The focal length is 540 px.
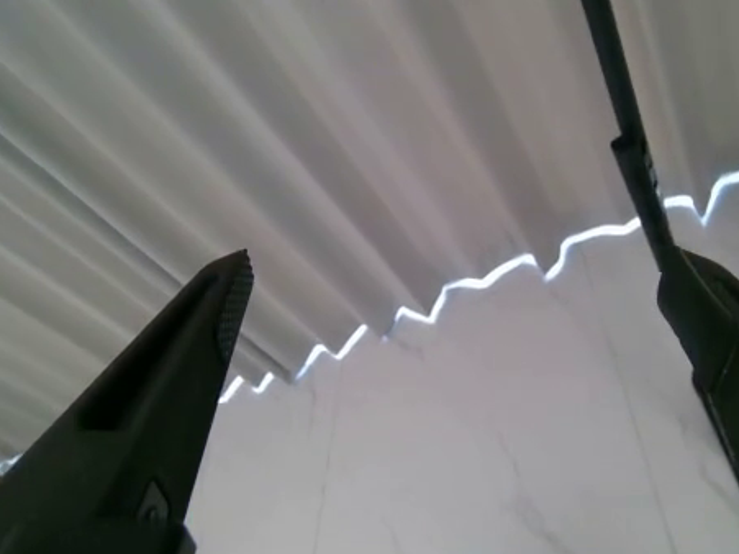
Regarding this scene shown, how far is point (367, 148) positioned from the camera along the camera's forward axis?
1.272 meters

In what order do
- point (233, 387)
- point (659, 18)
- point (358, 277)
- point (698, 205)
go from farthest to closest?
1. point (233, 387)
2. point (358, 277)
3. point (698, 205)
4. point (659, 18)

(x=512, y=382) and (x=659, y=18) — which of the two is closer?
(x=659, y=18)

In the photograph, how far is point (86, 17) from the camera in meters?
1.077

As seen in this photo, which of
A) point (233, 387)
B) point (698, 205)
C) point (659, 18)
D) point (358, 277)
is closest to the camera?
point (659, 18)

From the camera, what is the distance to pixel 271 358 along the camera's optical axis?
1.712m

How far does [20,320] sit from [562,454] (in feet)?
5.155

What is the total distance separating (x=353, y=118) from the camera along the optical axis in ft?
4.009

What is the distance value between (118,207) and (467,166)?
2.854 feet

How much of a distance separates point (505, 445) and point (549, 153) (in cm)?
69.2

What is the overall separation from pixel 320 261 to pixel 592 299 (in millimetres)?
721

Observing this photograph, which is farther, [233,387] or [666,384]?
[233,387]

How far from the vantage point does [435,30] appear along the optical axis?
42.45 inches

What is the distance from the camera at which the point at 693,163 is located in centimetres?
118.6

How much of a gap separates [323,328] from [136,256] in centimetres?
55.6

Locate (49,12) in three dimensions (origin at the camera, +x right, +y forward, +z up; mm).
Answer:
(-613, 1067, 510)

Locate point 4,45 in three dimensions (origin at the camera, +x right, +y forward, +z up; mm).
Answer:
(-727, 1114, 464)

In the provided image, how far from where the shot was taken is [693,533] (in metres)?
0.849

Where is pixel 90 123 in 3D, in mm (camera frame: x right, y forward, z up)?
(-614, 1223, 340)

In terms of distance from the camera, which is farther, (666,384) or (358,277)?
(358,277)

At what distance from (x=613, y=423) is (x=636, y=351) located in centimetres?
17.6

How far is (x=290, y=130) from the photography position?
4.067 feet

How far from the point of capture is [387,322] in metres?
1.625
